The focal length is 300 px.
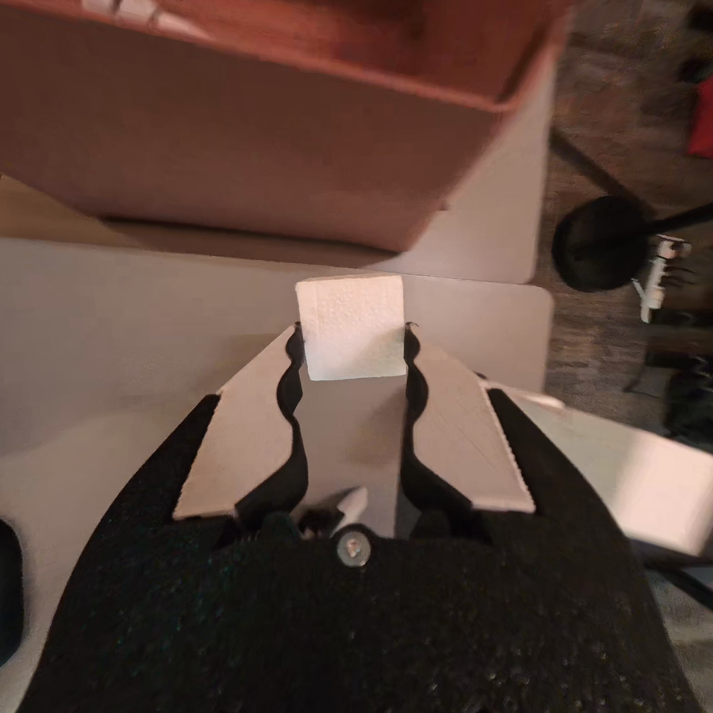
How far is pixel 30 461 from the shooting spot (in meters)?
0.334

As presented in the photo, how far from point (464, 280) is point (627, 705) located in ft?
1.296

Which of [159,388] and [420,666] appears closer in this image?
[420,666]

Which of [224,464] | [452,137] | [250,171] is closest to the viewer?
[224,464]

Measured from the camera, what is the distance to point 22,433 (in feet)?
1.085

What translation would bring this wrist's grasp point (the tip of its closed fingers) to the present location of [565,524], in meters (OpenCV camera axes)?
(0.042, 0.047, -0.093)

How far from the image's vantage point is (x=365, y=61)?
37.4 cm

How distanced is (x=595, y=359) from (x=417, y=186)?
1.492 m

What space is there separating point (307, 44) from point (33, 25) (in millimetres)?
352

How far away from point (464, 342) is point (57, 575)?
0.563 metres

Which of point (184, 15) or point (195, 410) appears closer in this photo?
point (195, 410)

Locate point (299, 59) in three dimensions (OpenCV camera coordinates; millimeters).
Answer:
(-24, -126, 127)

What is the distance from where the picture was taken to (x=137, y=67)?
13.4 centimetres

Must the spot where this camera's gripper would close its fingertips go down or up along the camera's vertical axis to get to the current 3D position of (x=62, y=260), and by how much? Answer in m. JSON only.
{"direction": "up", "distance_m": 0.090}

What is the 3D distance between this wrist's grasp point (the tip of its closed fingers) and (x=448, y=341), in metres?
0.268

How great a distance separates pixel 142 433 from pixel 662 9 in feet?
7.566

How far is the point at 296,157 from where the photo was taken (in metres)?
0.192

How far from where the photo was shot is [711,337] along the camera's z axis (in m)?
1.383

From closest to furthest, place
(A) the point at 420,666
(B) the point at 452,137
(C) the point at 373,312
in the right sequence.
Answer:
1. (A) the point at 420,666
2. (C) the point at 373,312
3. (B) the point at 452,137

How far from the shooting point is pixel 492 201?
0.425 m

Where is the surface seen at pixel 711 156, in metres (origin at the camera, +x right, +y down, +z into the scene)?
(1.518, -0.856, 1.278)

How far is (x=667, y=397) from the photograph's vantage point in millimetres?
1375

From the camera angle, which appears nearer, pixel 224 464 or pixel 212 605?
pixel 212 605

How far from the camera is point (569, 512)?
6.1cm

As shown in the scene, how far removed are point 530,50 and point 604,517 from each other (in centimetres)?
21.9

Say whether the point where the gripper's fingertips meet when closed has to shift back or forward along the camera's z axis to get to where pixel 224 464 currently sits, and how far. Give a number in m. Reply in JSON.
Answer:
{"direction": "back", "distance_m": 0.083}

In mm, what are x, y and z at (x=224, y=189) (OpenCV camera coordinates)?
(-109, -138, 247)
